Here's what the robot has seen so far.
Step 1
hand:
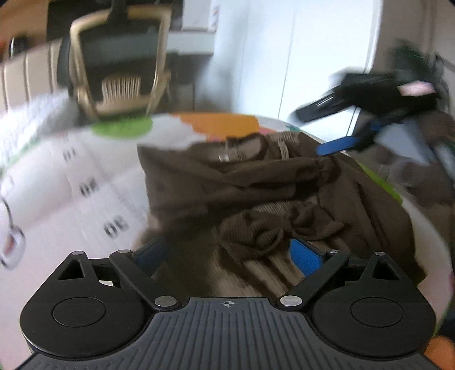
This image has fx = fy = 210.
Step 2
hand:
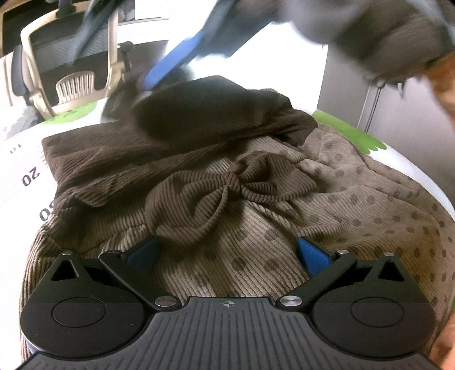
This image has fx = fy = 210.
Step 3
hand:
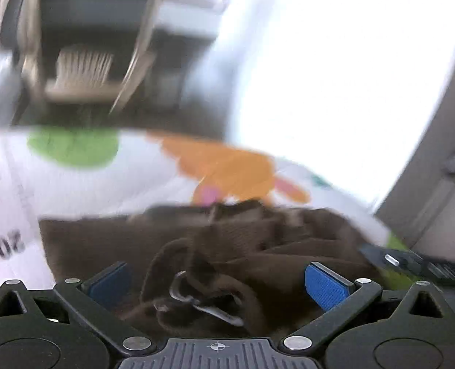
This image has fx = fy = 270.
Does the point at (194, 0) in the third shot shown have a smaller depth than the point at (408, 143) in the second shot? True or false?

False

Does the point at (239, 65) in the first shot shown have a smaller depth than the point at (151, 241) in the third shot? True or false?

False

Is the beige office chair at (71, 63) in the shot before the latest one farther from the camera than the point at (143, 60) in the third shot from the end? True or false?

False

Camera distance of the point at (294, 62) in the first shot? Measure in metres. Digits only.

0.763

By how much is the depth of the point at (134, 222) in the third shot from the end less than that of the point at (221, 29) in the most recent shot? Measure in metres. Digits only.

1.019

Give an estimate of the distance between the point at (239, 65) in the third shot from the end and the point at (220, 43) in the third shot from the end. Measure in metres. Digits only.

0.305

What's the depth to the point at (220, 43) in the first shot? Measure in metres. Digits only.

1.212

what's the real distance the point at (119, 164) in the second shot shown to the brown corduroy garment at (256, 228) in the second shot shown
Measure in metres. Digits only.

0.120

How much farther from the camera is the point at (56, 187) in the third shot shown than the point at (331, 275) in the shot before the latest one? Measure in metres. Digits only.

0.189

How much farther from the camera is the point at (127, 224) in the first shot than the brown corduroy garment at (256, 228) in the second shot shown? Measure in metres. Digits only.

0.116

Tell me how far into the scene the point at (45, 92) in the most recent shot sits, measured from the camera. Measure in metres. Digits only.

0.747

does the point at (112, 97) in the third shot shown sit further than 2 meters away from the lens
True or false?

False

